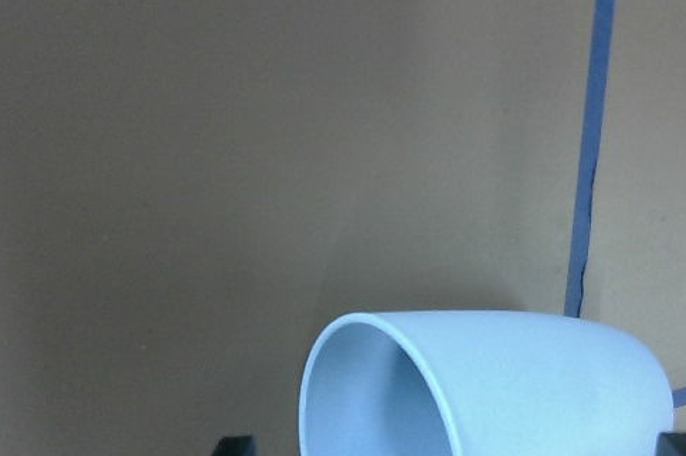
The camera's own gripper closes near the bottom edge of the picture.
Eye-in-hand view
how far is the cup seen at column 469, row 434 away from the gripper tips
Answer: 1.1cm.
